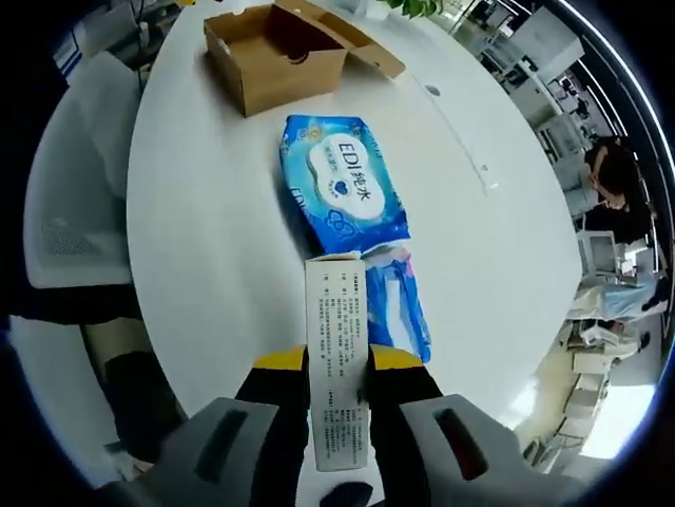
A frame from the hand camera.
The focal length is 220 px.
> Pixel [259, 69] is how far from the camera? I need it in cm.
About 18.5cm from the camera.
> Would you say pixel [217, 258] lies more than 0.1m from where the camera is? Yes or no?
Yes.
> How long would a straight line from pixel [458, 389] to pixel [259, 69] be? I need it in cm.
approx 50.6cm
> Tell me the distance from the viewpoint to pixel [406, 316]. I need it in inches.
It's about 7.6in away.
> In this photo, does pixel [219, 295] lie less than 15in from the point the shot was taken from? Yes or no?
Yes.
